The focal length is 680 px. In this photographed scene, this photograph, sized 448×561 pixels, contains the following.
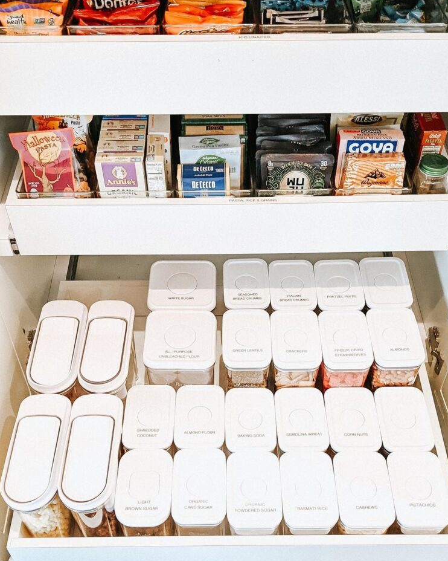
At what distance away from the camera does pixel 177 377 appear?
62.3 inches

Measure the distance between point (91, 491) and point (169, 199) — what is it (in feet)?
1.97

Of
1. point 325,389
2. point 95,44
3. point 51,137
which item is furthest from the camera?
point 325,389

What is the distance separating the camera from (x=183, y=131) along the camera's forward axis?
1443 mm

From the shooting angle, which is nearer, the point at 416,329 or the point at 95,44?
the point at 95,44

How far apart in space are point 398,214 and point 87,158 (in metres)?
0.67

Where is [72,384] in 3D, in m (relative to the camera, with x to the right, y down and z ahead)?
(-0.34, 0.23, 1.52)

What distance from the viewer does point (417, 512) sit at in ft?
4.56

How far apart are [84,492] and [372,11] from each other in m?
1.10

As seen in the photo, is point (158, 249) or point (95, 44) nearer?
point (95, 44)

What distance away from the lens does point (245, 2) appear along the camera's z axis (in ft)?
4.21

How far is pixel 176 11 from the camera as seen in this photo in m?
1.25

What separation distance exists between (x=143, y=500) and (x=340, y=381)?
1.70 ft

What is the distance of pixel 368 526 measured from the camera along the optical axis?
1.37 metres

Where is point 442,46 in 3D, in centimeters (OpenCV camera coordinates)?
(38, -40, 118)

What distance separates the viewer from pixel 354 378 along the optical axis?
157cm

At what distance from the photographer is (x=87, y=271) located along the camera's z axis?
1.92 m

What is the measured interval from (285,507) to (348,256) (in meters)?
0.76

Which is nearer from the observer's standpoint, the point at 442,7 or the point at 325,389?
the point at 442,7

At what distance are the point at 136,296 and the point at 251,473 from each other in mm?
608

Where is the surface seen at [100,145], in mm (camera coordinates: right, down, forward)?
(-256, -280, 1411)

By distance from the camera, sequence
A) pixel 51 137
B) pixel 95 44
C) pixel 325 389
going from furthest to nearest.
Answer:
1. pixel 325 389
2. pixel 51 137
3. pixel 95 44

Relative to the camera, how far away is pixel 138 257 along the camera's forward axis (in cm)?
195
